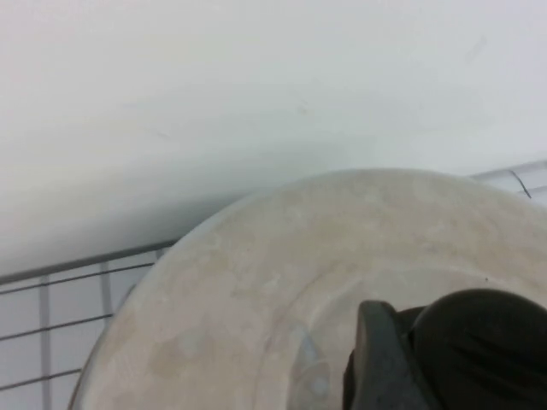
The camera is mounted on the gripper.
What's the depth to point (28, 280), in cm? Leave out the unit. 45.9
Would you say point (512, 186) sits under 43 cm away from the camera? nope
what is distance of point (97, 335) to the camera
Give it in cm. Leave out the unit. 43.0
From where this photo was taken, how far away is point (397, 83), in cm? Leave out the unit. 43.7
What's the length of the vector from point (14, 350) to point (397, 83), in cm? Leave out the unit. 38.1
